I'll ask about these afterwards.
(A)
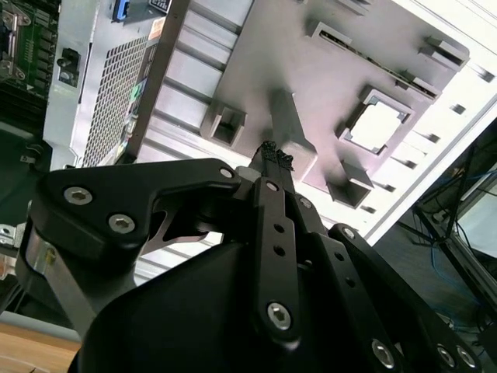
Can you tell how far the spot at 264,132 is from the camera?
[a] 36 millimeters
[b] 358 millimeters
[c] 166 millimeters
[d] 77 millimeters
[b]
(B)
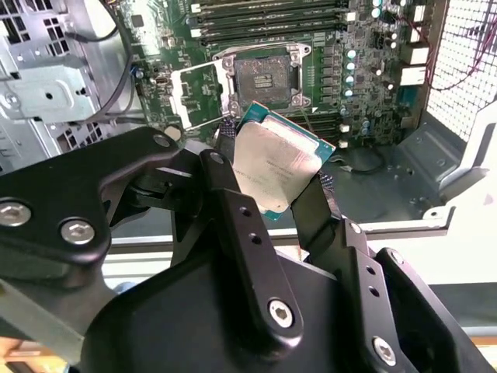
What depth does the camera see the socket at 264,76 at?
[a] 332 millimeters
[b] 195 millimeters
[a]
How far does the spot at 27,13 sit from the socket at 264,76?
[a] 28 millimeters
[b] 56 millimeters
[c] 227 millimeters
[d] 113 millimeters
[c]
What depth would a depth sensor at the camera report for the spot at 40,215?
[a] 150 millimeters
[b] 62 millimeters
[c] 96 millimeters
[b]
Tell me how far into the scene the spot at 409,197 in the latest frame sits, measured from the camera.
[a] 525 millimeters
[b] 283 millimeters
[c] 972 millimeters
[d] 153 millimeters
[b]
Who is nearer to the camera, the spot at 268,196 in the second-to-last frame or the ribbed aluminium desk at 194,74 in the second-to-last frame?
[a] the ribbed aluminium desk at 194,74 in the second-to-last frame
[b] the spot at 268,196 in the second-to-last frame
[b]
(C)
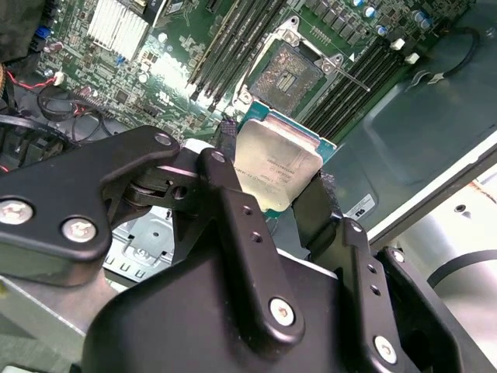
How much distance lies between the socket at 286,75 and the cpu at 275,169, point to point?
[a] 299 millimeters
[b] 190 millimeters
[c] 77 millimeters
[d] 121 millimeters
[b]
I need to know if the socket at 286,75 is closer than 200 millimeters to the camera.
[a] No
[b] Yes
[a]
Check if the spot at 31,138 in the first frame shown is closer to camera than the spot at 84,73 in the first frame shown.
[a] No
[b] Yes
[a]
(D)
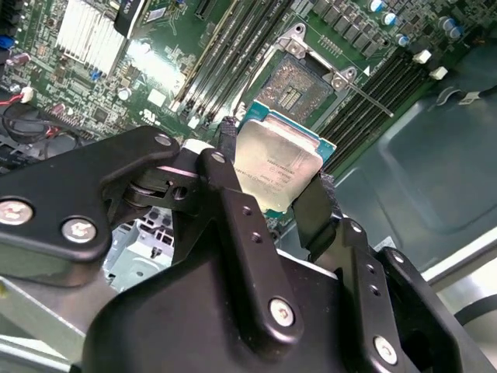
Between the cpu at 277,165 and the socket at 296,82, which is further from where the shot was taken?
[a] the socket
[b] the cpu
[a]
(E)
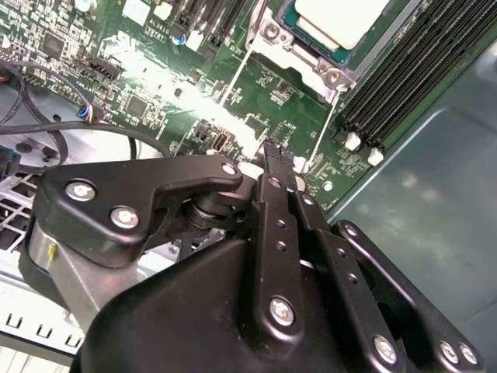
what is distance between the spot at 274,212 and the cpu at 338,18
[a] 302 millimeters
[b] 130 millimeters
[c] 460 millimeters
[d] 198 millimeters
[b]
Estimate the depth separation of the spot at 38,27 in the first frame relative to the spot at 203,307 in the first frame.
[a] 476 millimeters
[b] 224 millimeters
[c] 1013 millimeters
[b]
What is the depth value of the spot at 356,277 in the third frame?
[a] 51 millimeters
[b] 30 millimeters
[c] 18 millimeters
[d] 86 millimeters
[d]
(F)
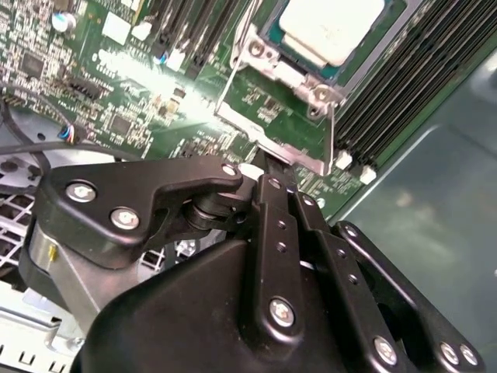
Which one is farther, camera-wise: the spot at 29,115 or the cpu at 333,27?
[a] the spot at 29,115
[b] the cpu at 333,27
[a]
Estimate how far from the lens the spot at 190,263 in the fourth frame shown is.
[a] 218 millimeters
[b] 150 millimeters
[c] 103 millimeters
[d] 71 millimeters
[d]
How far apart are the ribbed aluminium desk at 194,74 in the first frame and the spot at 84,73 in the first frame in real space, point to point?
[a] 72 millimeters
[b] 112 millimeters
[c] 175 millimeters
[c]
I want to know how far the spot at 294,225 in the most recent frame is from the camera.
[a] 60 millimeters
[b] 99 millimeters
[b]
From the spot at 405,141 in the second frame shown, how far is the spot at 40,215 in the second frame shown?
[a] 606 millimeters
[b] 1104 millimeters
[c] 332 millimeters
[c]
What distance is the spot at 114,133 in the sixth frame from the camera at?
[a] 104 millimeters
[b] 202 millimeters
[b]
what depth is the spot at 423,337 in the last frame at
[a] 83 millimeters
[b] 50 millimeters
[a]
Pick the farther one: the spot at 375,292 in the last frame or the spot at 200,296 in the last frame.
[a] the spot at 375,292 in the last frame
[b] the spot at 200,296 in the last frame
[a]
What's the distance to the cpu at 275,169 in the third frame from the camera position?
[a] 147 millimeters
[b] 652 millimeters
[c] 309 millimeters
[a]
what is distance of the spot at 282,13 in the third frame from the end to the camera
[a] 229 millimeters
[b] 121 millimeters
[a]
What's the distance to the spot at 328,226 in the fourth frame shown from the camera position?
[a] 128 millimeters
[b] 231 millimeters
[a]
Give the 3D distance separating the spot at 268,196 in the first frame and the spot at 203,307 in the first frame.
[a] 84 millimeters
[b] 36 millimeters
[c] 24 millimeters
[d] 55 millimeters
[d]
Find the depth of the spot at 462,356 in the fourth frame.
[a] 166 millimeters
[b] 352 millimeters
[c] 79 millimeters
[c]
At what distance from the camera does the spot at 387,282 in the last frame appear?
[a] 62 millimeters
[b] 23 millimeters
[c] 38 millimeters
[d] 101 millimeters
[d]
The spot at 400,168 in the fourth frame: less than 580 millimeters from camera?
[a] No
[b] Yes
[b]
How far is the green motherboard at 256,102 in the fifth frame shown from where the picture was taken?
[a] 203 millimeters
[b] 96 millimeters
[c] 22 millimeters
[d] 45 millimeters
[a]
